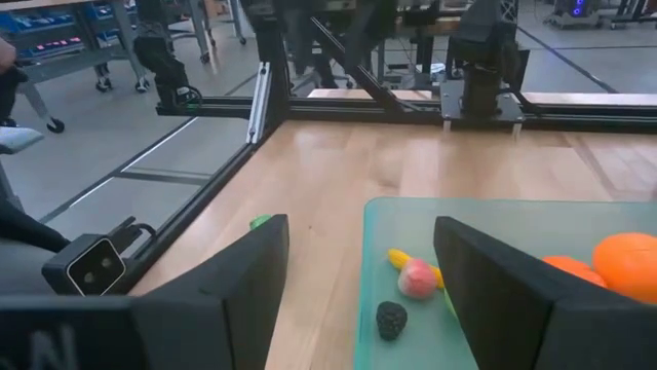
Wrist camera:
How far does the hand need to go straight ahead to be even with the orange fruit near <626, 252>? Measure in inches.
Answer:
4.6 inches
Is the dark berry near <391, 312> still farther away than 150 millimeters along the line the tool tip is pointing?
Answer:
no
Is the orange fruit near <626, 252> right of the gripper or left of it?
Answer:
right
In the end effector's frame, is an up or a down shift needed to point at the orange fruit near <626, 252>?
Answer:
down
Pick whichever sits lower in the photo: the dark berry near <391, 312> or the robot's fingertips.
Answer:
the dark berry near <391, 312>
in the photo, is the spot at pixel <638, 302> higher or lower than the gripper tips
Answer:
lower
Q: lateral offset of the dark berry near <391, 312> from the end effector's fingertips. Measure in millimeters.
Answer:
37 millimeters to the right
